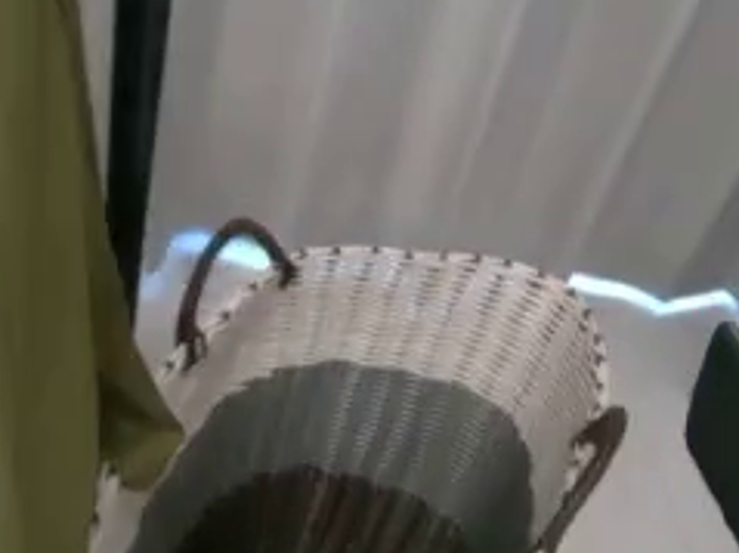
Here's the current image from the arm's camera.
Query: Say whether point (397, 381) is located less than 300cm from the camera that shot this. Answer yes or no.
Result: yes
Query: Which of the two, point (644, 41) or point (372, 502), is further from the camera?
Result: point (644, 41)
Query: Guess how far point (579, 47) is from the lens. Give it in centimetres.
Result: ~137cm
